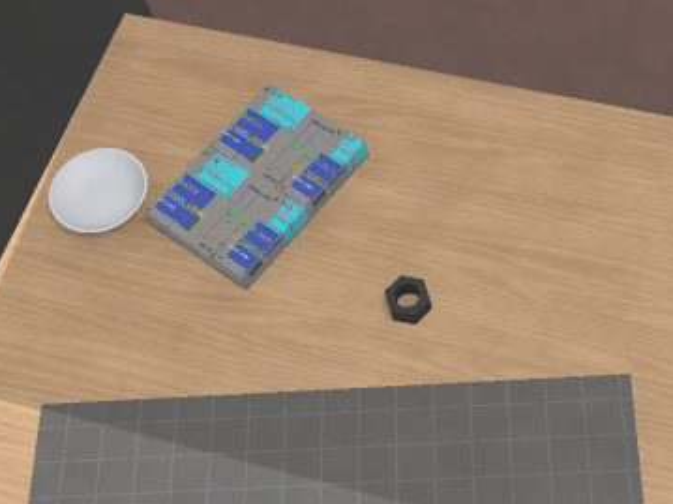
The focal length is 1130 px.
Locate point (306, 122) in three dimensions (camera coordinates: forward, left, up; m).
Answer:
(1.168, 0.029, 0.130)

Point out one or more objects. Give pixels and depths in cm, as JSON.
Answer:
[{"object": "nut", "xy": [402, 289], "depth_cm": 107.0}, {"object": "bowl", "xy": [98, 190], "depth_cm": 119.0}]

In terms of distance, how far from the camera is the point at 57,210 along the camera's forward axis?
116.8 cm

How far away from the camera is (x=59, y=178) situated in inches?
46.69

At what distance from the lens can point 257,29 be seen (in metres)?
1.344

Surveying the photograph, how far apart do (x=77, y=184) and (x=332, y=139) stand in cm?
26.6

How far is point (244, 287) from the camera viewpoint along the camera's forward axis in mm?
1105

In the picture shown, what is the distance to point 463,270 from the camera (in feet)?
3.555

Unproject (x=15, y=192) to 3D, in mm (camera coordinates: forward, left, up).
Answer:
(2344, 635, 116)

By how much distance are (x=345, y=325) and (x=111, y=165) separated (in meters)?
0.310

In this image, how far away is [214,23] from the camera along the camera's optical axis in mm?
1364

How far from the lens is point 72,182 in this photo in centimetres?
119.3

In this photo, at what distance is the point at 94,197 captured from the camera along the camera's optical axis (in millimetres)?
1186

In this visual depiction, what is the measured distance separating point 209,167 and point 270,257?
0.388 feet
